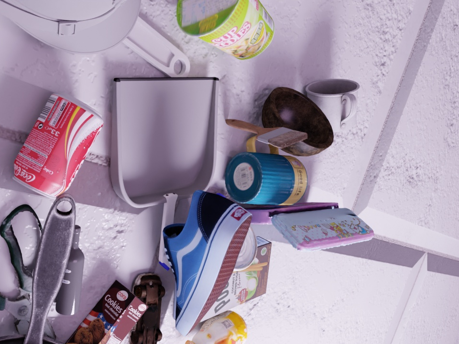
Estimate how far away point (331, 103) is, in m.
0.694
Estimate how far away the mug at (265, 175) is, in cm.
69.4
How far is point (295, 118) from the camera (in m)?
0.662
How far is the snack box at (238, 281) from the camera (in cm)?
73.2
